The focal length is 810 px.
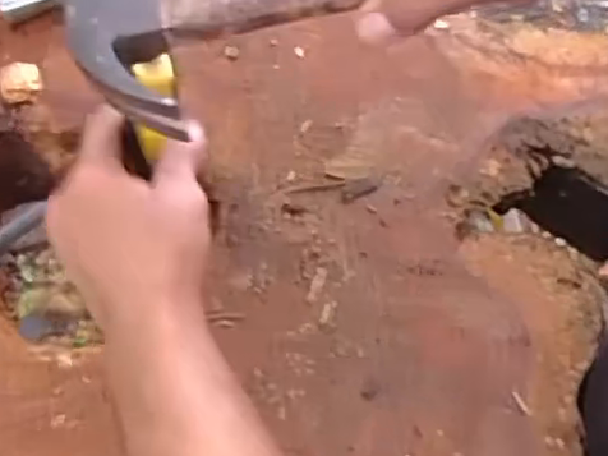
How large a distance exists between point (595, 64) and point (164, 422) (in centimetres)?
38.5

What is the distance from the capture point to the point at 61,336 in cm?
46.5

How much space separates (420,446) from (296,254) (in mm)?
130

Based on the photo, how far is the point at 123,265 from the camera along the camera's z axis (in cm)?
39.2

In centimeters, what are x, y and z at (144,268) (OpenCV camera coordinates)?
(-7.9, 2.0, 39.4)

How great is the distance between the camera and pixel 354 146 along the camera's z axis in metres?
0.529

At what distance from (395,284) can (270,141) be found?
0.123 m

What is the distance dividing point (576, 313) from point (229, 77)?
0.260m

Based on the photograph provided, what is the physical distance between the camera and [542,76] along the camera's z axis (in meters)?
0.557

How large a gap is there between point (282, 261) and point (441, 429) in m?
0.131

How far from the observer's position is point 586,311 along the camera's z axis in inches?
19.44

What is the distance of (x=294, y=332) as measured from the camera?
478 mm

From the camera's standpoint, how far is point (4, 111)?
0.527 meters

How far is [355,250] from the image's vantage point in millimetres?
500

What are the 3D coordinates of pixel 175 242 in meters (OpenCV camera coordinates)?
(-0.067, 0.007, 0.411)

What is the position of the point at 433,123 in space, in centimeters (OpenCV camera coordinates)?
(8.3, -6.9, 53.9)

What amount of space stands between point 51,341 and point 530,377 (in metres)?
0.275

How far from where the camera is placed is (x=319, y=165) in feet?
1.714
